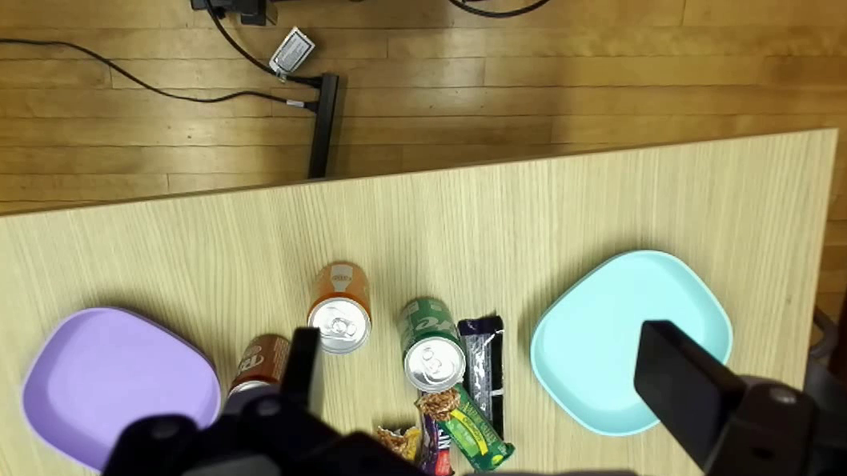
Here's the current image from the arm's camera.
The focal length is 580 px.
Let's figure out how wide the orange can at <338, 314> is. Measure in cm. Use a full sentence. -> The real-world width of the orange can at <338, 314> is close to 5.1 cm.
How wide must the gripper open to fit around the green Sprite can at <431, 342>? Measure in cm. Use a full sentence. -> Edge to edge, the green Sprite can at <431, 342> spans 5.0 cm.
